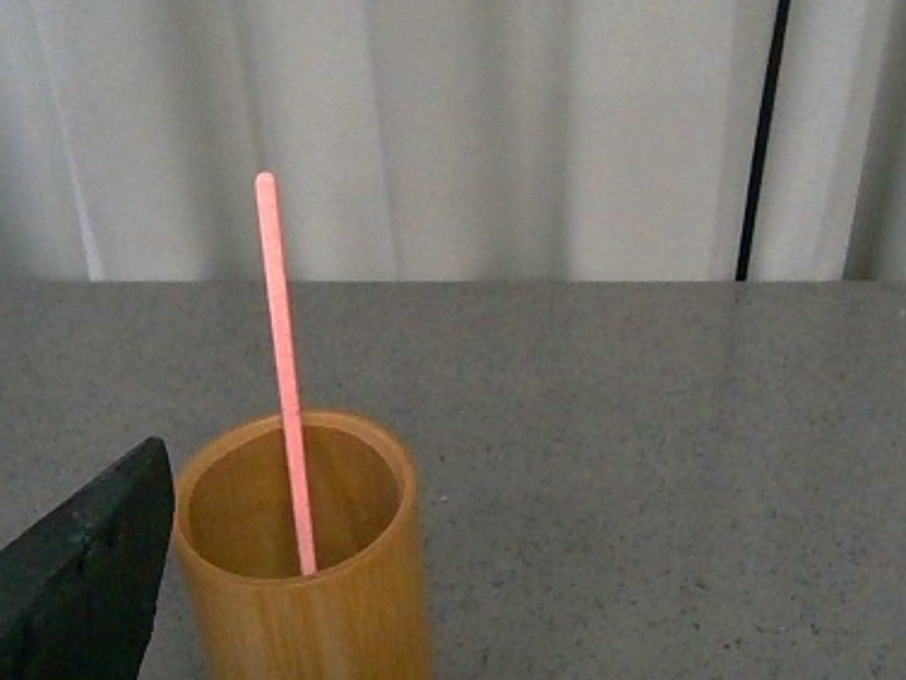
on the wrist cam picture how far up or down is the cup at pixel 318,659 from where the fingers aim
I need it in m. Answer in a sentence.
In the eye-in-hand camera, the up/down gap between the gripper's aim and the cup at pixel 318,659 is 0.178 m down.
How far is the cup at pixel 318,659 in front of your fingers, counting only the direction they point (m)? Answer in a sentence.
The gripper's remaining advance to be level with the cup at pixel 318,659 is 0.110 m.
The cup at pixel 318,659 on the left side of the tool?
Yes
